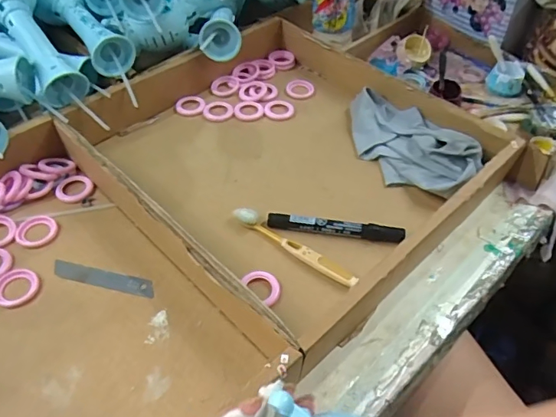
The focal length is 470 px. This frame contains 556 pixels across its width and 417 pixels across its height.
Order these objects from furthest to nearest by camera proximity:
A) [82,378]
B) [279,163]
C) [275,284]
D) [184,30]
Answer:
[184,30]
[279,163]
[275,284]
[82,378]

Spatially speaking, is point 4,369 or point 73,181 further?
point 73,181

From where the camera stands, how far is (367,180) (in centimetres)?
51.7

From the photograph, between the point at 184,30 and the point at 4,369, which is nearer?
the point at 4,369

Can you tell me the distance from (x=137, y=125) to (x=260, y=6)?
31.9cm

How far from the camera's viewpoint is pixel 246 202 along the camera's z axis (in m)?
0.487

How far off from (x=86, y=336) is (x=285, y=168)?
0.261 m

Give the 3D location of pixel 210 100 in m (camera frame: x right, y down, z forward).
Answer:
(-0.088, -0.139, 0.603)

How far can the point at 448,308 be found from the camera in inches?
16.46

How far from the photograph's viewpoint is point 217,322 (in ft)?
1.298

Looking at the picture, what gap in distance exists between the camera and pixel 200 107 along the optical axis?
23.37 inches

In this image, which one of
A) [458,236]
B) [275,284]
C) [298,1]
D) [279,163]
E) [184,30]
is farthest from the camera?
[298,1]

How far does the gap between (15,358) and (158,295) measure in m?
0.118

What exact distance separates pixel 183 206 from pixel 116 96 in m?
0.158

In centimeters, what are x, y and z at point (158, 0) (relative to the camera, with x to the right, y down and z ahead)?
(-14.0, -24.3, 54.5)

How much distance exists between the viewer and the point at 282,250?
44.9 centimetres

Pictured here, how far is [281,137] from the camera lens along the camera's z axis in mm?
554

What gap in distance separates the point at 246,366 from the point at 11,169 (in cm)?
32.7

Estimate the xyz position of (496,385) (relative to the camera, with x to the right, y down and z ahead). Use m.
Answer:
(0.209, 0.170, 0.447)

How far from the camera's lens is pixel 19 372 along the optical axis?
0.363m

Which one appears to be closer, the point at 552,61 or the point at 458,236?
the point at 458,236

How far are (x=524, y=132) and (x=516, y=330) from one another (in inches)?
20.35

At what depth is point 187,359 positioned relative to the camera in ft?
1.228
